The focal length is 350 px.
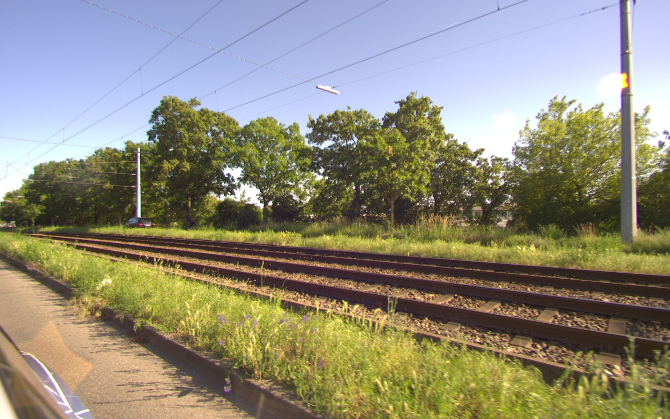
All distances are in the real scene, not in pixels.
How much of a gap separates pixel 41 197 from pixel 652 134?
279 ft

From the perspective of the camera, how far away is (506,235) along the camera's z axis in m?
16.4

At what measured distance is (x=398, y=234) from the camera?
1939 cm

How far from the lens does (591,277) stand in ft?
22.4

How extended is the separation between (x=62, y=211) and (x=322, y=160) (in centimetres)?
6139

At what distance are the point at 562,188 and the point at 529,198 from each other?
2.73 m

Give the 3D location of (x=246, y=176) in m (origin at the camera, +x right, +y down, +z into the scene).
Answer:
(-9.11, -3.39, 38.06)

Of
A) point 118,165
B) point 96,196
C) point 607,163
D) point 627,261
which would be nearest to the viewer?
point 627,261

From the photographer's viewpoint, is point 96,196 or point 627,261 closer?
point 627,261

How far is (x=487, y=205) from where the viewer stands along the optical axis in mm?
24709

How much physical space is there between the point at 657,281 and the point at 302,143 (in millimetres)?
31964

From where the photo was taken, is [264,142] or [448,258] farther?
[264,142]

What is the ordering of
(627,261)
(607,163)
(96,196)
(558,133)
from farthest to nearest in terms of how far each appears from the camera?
(96,196), (607,163), (558,133), (627,261)

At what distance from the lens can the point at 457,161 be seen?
25293 millimetres

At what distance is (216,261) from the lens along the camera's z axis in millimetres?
10221

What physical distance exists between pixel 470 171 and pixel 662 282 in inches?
805

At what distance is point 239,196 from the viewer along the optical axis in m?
46.6

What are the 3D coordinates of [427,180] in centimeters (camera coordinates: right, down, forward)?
(545, -151, 1935)

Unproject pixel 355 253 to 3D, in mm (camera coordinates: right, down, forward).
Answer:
(781, 1351, 10733)

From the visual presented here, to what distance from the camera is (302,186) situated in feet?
136

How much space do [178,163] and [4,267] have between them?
24.0 m

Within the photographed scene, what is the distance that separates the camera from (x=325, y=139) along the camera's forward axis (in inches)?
1163

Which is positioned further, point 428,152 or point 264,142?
point 264,142
